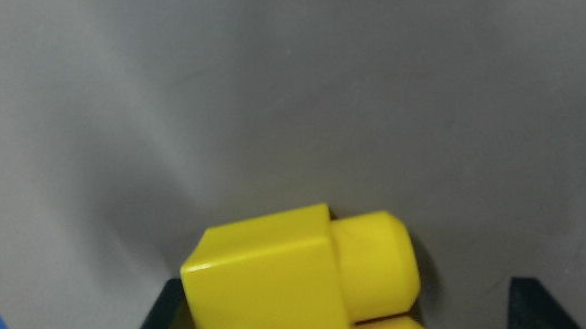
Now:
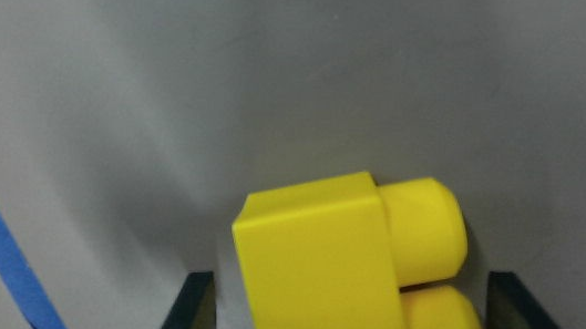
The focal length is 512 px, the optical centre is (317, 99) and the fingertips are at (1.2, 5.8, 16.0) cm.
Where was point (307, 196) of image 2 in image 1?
[260, 232]
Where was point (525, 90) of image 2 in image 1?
[481, 118]
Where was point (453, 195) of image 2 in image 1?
[405, 229]
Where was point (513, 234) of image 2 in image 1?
[472, 262]
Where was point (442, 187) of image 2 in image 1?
[394, 221]
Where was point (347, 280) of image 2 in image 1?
[296, 317]
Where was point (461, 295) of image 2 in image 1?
[419, 327]
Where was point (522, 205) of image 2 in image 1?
[480, 233]
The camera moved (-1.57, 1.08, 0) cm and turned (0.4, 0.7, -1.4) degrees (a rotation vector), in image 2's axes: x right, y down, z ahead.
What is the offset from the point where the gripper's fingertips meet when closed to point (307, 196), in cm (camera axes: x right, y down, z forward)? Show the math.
Same point in image 1: (260, 232)
Lens distortion: small
With the camera's turn undone = (260, 232) rotated by (-0.4, -0.7, 1.4) degrees = (250, 235)
Parallax in x = 250 − 307 = -57 px
Pixels from centre = 250 − 317 = -67 px
Depth = (focal length × move right − pixels from centre × move ahead) / parallax = (512 × (-1.57) − (-67) × 0) / (-57) = (-803.84 − 0) / (-57) = -803.84 / (-57) = 14.1 cm
Right of the camera = (x − centre x) × depth / focal length = (307 − 317) × 14.1 / 512 = -0.3 cm
Down from the camera = (y − centre y) × depth / focal length = (196 − 99) × 14.1 / 512 = 2.7 cm
Offset = (right, down, depth) − fingertips = (-0.3, 2.7, 14.1) − (1.2, 5.8, 16.0) = (-1.5, -3.1, -1.9) cm
Between the fingers? no
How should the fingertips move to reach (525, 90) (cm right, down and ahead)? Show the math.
Same point in image 1: (481, 118)
Lens distortion: small
With the camera's turn undone = (481, 118) rotated by (-0.4, -0.7, 1.4) degrees = (474, 125)
Parallax in x = 474 − 525 = -51 px
Pixels from centre = 474 − 317 = 157 px
Depth = (focal length × move right − pixels from centre × move ahead) / parallax = (512 × (-1.57) − 157 × 0) / (-51) = (-803.84 − 0) / (-51) = -803.84 / (-51) = 15.8 cm
Right of the camera = (x − centre x) × depth / focal length = (525 − 317) × 15.8 / 512 = 6.4 cm
Down from the camera = (y − centre y) × depth / focal length = (90 − 99) × 15.8 / 512 = -0.3 cm
Offset = (right, down, depth) − fingertips = (6.4, -0.3, 15.8) − (1.2, 5.8, 16.0) = (5.2, -6.1, -0.2) cm
Between the fingers? no
